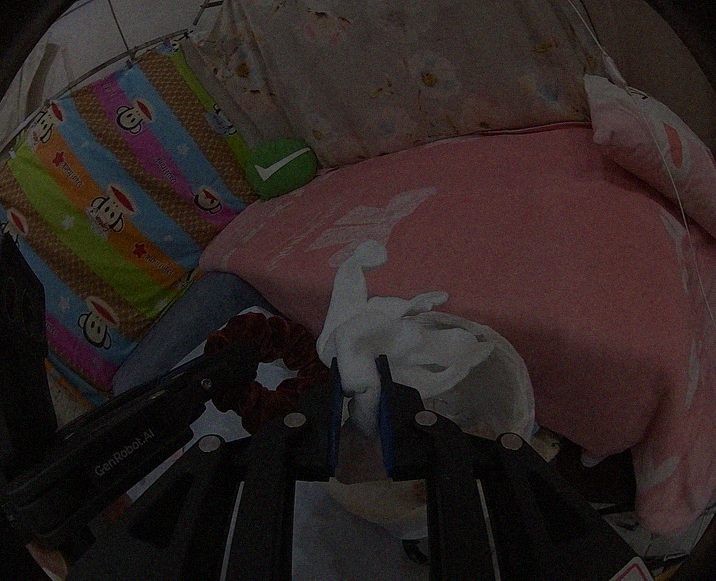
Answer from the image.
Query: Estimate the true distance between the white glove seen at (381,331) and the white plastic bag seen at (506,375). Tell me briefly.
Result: Roughly 21.1 cm.
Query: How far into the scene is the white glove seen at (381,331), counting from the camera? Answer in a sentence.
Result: I'd say 12.1 cm.
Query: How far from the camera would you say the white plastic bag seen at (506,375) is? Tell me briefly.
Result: Around 25.8 cm.
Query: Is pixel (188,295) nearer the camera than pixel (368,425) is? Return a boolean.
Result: false
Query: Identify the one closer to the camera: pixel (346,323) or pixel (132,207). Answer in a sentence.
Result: That would be pixel (346,323).
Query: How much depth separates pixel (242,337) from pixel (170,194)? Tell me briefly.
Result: About 76.6 cm.
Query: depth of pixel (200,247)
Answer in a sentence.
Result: It's 109.0 cm away.
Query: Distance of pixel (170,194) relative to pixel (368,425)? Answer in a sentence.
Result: I'd say 124.1 cm.
